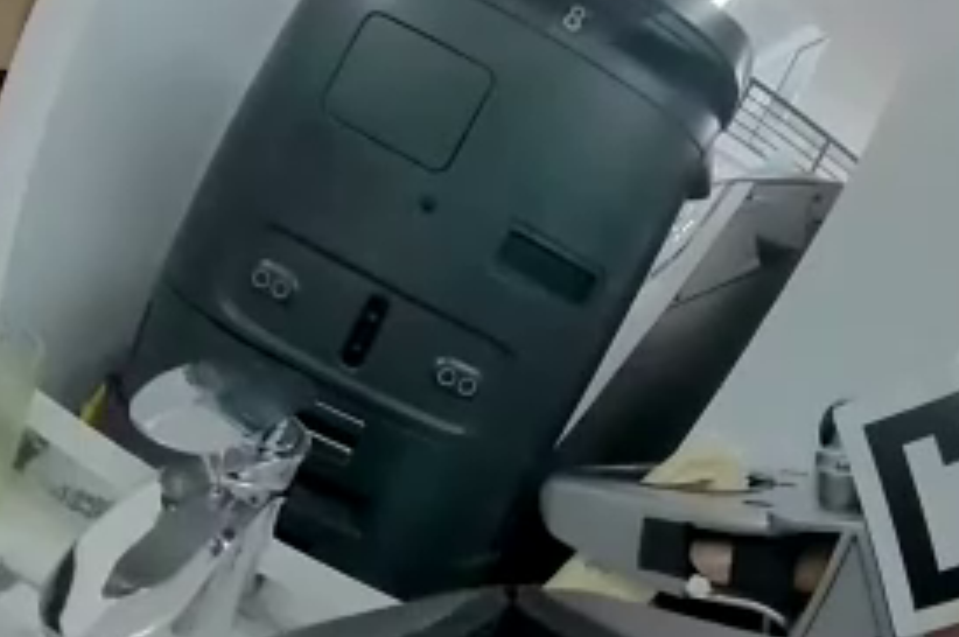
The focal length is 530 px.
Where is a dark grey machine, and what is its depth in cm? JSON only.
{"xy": [463, 152], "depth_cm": 53.2}
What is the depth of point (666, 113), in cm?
55.1
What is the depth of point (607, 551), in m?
0.184
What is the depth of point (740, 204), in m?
0.887
